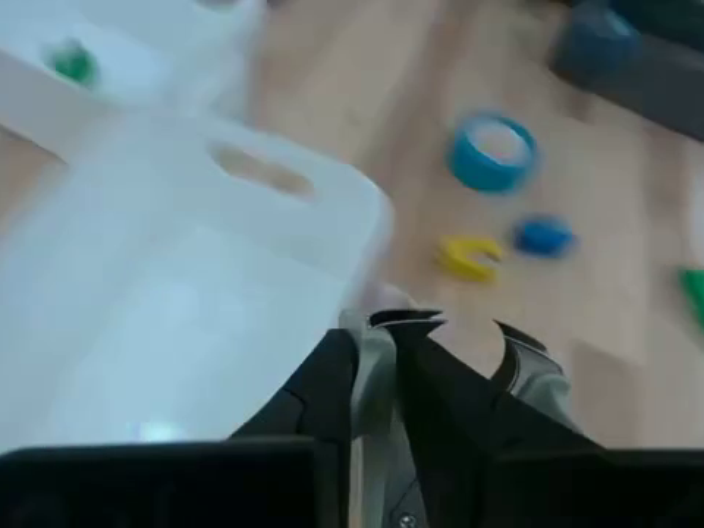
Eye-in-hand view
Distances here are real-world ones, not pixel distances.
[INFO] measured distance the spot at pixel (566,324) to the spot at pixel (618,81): 27.1 cm
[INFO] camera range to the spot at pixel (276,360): 25.2 cm
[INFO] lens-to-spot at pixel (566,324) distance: 30.3 cm
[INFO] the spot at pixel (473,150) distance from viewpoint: 34.6 cm
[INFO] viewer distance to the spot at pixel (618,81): 44.1 cm
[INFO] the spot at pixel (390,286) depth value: 29.3 cm
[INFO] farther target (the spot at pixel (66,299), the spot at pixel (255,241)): the spot at pixel (255,241)
